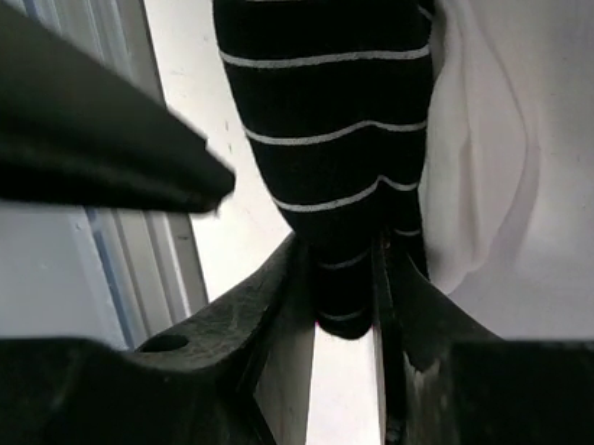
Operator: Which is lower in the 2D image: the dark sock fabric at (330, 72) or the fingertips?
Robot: the fingertips
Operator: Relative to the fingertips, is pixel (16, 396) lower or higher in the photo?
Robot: lower
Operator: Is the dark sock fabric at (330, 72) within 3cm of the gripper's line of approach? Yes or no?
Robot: no
